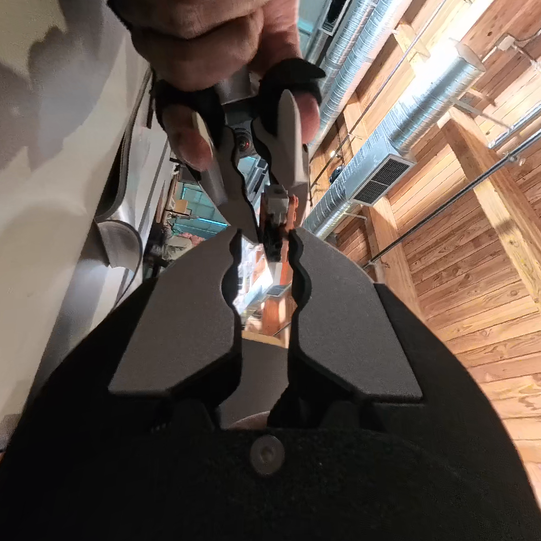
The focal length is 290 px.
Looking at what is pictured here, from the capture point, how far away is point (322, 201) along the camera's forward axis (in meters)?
3.766

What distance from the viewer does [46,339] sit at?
206mm

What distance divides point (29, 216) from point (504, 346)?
9.981 feet

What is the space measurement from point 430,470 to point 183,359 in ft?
0.171

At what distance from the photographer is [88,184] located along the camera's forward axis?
0.702 ft

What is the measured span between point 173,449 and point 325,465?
1.02 inches

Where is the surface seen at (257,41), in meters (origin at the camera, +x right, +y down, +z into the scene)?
(-0.006, -0.111, 0.133)

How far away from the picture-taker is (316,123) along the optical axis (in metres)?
0.161

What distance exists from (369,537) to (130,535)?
34mm

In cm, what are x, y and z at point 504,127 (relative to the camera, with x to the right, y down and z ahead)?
(199.1, -124.2, 245.0)

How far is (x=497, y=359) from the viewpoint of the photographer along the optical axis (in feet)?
7.983

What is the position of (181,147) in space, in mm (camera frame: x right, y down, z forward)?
(-48, -67, 152)

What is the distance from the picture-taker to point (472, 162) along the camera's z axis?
239.7cm

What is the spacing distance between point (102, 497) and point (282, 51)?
20.0cm

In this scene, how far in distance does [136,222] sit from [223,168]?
0.382 metres

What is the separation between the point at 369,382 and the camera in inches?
2.70

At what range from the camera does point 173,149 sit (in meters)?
0.159

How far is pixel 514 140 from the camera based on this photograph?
2.510 meters
